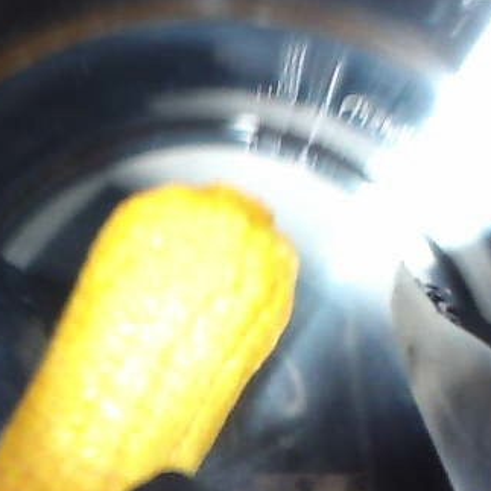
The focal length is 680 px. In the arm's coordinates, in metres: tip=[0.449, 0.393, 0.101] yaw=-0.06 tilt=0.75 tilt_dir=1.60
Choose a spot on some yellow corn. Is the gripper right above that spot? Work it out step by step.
Yellow corn: pixel (163, 333)
Spot straight below the gripper: (160, 295)
Gap right in the image ≈ 0.002 m
Gap up in the image ≈ -0.009 m
Image right, in the arm's axes = (cos(yaw), sin(yaw)) = (cos(-0.06), sin(-0.06)) = (0.998, -0.060)
Image up, in the arm's axes = (-sin(yaw), cos(yaw)) = (0.060, 0.998)
Move = gap right · image right + gap up · image up = 0.002 · (0.998, -0.060) + (-0.009) · (0.060, 0.998) = (0.001, -0.009) m
New position = tip + move = (0.449, 0.393) + (0.001, -0.009) = (0.450, 0.384) m
Distance to move = √(0.001² + (-0.009)²) = 0.009 m
Lined up (within 0.02 m)? 0.009 < 0.02, so yes
